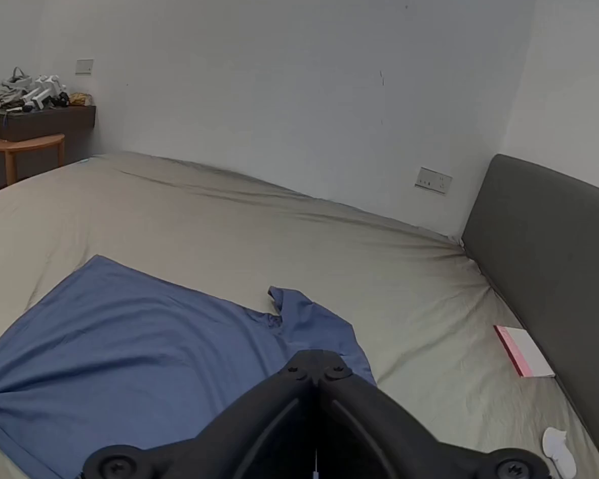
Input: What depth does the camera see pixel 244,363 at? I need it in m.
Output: 0.471 m
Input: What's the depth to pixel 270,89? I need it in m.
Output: 1.227 m
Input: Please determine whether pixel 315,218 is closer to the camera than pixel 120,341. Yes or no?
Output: No
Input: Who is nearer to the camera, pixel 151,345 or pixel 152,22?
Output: Pixel 151,345
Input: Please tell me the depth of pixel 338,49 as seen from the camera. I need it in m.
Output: 1.106 m
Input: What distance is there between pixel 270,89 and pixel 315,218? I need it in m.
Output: 0.655 m
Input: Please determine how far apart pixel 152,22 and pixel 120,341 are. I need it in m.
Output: 1.603 m
